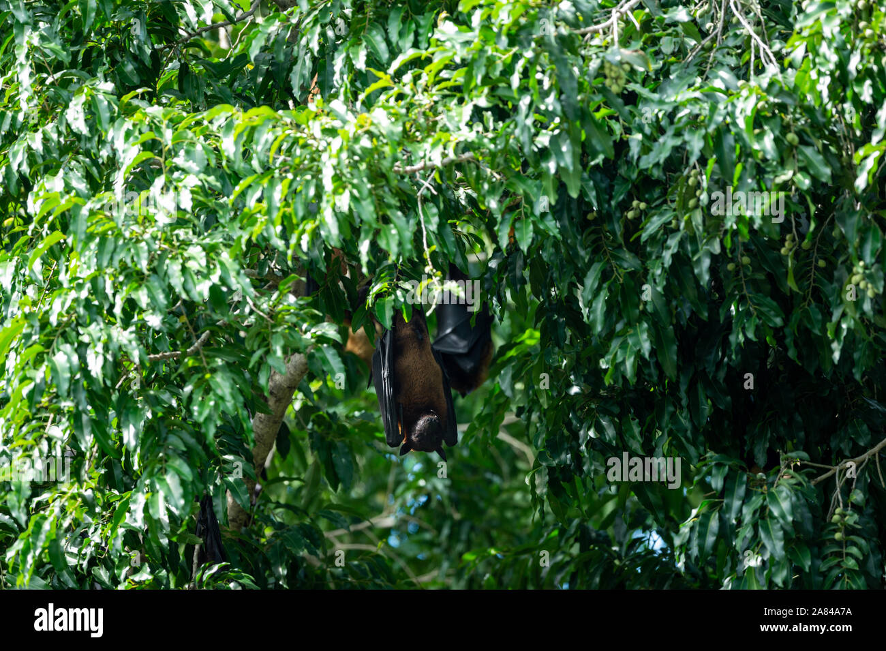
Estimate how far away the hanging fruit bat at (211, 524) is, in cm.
900.0
